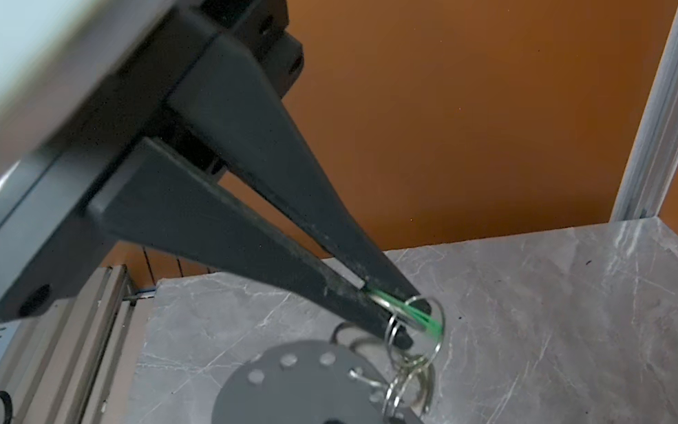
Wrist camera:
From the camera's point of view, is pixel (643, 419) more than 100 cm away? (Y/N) N.
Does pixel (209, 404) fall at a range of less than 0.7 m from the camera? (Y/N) Y.
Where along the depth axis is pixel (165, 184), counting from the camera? 0.097 m.
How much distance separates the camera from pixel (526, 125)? 0.588 m.
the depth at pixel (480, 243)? 0.628 m.
